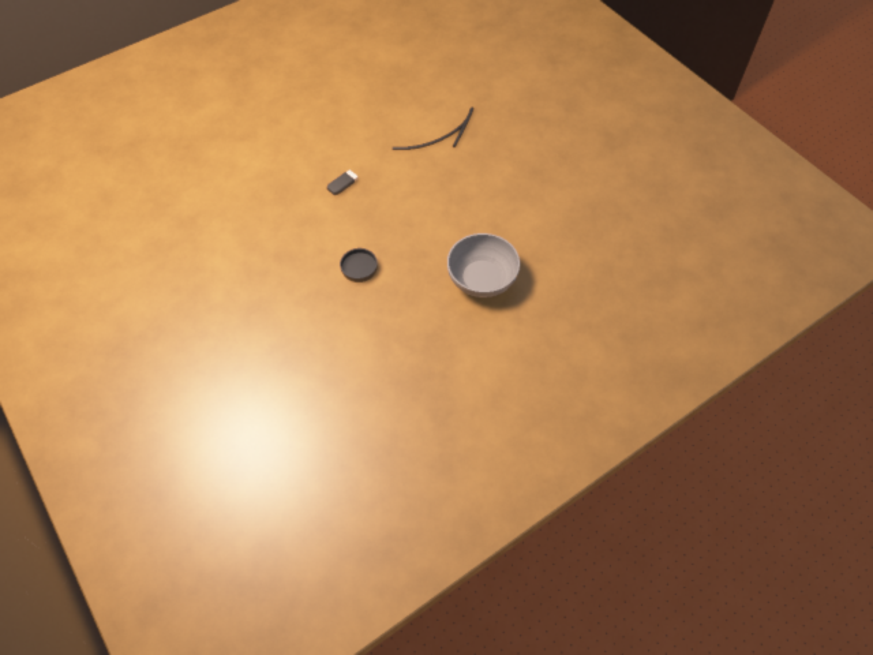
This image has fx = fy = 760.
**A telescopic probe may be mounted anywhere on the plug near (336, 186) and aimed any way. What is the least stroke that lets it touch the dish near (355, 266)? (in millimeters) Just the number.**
118

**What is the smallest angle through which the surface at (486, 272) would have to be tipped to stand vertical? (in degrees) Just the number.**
90

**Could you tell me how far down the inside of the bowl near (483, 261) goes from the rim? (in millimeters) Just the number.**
34

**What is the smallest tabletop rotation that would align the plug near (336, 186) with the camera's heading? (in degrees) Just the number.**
46

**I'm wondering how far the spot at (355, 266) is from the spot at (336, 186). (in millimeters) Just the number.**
154

